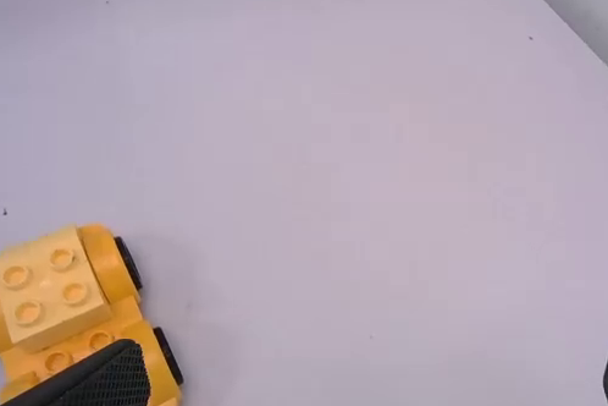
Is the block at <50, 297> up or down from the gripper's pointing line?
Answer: Down.
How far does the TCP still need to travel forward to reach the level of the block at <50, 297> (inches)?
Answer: 2.9 in.
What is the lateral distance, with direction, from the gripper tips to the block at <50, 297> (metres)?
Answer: Left by 0.123 m.
